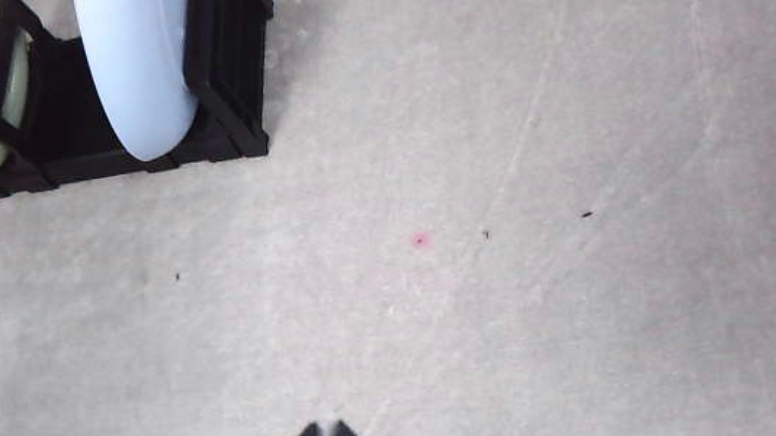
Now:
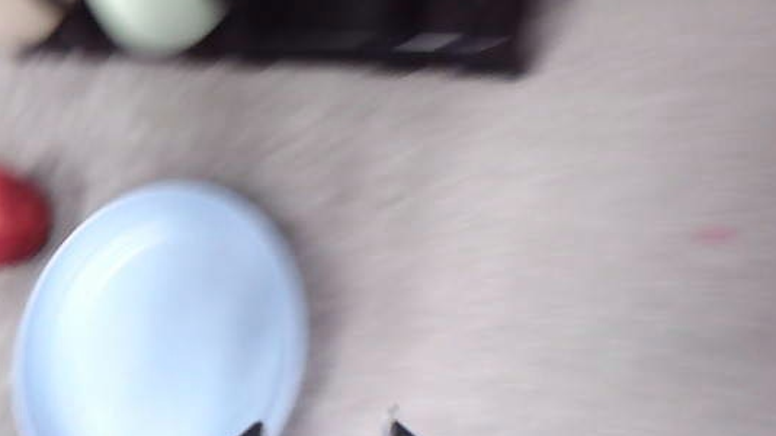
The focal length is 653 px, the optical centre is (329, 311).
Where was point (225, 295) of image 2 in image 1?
[51, 391]
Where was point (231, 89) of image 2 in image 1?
[29, 213]
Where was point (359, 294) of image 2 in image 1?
[166, 358]
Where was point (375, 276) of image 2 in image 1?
[177, 339]
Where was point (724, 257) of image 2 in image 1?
[428, 255]
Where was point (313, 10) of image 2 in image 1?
[82, 136]
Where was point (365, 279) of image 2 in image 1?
[169, 344]
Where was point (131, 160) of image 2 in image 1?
out of view
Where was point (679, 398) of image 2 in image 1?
[422, 371]
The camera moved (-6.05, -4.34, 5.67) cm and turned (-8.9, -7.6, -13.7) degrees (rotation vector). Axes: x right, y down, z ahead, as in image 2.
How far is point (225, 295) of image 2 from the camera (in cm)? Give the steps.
Same point in image 1: (51, 391)
Lens distortion: small
Corrected for the turn = (51, 391) rotated by (8.9, 7.6, 13.7) degrees = (149, 234)
Shift in x = 149 - 225 = -76 px
Pixels from centre = 149 - 329 = -180 px
Depth = (focal length · move right - pixels from centre · move ahead) / shift = (653 · (-6.05) - (-180) · 5.67) / (-76) = (-3950.65 - (-1020.6)) / (-76) = -2930.05 / (-76) = 38.6 cm
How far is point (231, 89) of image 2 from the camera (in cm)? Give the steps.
Same point in image 1: (29, 213)
Lens distortion: small
Corrected for the turn = (29, 213) rotated by (8.9, 7.6, 13.7) degrees = (160, 55)
Shift in x = 160 - 231 = -71 px
Pixels from centre = 160 - 329 = -169 px
Depth = (focal length · move right - pixels from centre · move ahead) / shift = (653 · (-6.05) - (-169) · 5.67) / (-71) = (-3950.65 - (-958.23)) / (-71) = -2992.42 / (-71) = 42.1 cm
